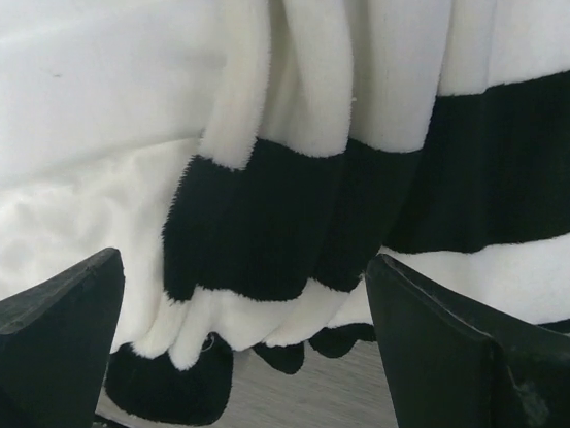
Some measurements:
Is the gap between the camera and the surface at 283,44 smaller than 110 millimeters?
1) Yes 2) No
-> 2)
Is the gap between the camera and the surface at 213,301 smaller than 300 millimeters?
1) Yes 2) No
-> 1)
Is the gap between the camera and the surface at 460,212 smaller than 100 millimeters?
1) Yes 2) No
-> 2)
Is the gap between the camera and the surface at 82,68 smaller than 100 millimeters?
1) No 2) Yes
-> 1)
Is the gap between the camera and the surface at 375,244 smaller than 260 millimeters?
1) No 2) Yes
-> 2)
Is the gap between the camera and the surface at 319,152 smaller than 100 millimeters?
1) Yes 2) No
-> 2)
